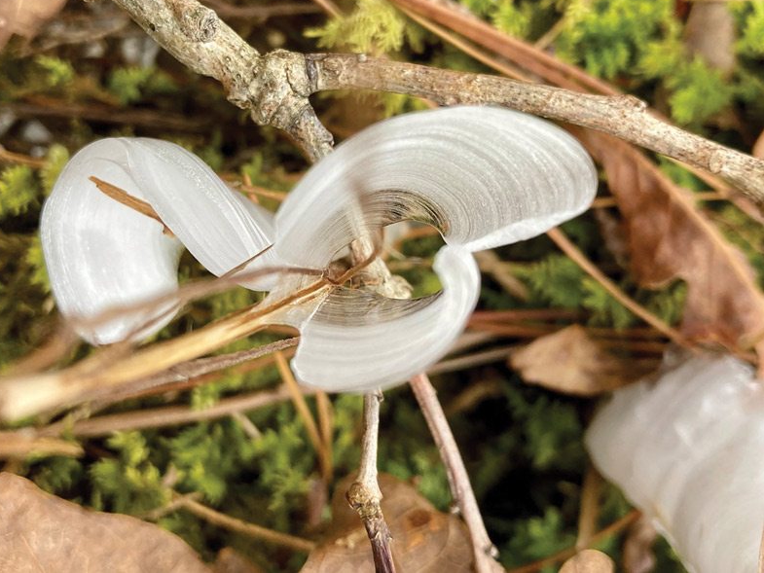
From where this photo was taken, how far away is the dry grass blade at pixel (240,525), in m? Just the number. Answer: 0.175
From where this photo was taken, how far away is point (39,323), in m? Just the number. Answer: 0.172
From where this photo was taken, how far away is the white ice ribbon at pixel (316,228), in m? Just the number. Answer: 0.129
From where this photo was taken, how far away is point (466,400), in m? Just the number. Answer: 0.195
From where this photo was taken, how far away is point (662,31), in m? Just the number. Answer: 0.190
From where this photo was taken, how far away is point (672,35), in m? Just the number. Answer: 0.188
